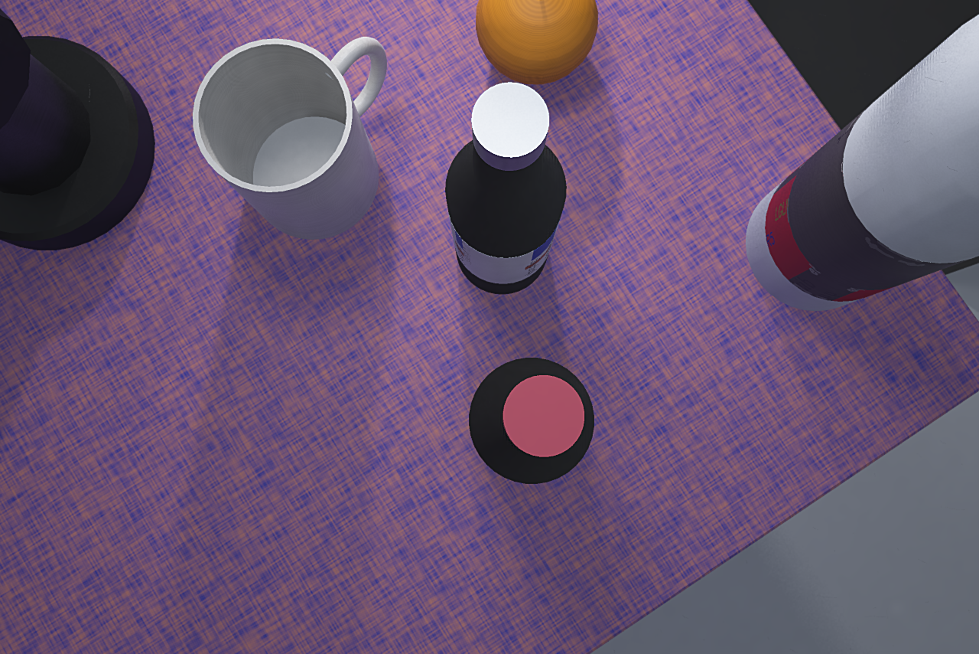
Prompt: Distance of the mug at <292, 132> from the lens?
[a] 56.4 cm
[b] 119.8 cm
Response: a

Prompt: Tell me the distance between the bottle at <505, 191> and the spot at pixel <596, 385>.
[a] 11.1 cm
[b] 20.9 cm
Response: b

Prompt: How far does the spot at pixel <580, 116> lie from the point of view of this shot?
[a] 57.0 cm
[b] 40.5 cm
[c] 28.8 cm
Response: a

